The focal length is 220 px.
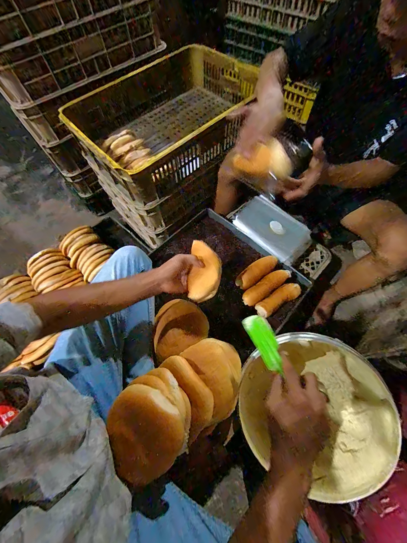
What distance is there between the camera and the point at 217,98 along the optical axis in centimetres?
88.2

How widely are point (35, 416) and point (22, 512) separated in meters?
0.089

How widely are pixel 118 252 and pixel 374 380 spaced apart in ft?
2.171

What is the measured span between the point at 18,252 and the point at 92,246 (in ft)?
2.084

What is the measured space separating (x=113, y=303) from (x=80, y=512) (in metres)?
0.293

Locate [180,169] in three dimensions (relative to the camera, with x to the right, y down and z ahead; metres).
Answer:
(-0.073, -0.320, 0.701)

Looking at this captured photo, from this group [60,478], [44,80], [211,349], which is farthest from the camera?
[44,80]

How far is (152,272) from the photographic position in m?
0.498

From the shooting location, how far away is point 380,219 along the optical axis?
69.1 centimetres

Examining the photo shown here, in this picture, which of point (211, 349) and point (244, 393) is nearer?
point (211, 349)

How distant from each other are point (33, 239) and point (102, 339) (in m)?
1.116

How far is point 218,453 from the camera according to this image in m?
0.492

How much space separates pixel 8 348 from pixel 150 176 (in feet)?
1.687

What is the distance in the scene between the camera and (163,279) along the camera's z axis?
0.502 metres

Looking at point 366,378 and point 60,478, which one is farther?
point 366,378

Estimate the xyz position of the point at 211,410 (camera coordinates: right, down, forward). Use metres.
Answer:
(0.014, 0.247, 0.396)

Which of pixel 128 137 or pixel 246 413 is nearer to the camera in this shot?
pixel 246 413

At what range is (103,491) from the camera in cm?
31.2

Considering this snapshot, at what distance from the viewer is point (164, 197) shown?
709 millimetres

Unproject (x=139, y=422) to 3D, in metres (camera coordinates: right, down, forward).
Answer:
(-0.105, 0.248, 0.367)

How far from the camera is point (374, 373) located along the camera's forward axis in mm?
466

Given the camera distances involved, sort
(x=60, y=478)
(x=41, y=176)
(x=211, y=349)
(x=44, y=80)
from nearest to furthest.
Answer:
(x=60, y=478)
(x=211, y=349)
(x=44, y=80)
(x=41, y=176)

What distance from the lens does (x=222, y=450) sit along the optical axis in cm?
49.4
